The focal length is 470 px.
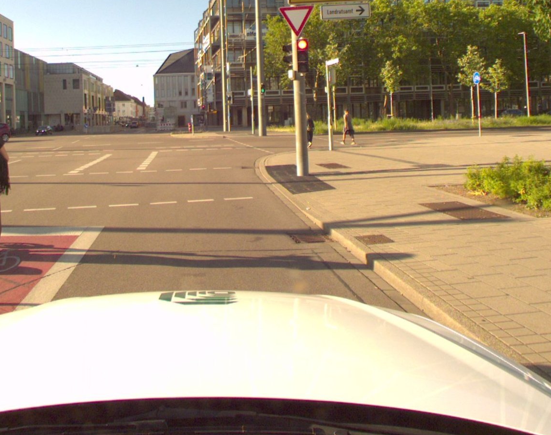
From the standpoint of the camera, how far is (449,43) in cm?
5993

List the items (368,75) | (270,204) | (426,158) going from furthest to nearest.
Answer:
(368,75), (426,158), (270,204)

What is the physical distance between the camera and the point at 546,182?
715 cm

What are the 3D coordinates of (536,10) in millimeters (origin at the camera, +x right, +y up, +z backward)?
(4086, 3239, -7710)

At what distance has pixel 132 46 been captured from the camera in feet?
102

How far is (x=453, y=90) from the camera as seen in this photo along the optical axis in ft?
217

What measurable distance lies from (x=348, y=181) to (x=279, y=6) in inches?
168

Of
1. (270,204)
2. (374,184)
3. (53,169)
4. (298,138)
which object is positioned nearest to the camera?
(270,204)

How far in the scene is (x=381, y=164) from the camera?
13.4 metres

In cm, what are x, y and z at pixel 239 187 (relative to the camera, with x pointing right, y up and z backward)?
(-77, 59, -979)

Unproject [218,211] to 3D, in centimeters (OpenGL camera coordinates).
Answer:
(-92, 8, -750)

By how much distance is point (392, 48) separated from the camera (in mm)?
55021

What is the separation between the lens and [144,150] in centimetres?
2068

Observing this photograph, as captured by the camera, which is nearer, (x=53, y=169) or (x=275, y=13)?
(x=275, y=13)

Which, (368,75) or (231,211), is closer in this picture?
(231,211)

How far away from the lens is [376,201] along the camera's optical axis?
8087 mm

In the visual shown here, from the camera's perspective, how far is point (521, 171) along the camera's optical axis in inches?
361

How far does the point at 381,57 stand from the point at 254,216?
59.1 m

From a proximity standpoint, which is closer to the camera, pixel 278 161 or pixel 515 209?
pixel 515 209

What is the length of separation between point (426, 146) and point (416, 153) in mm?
3485

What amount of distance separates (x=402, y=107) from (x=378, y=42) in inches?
822

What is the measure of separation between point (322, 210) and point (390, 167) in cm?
573

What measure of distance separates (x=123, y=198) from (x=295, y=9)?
6104mm
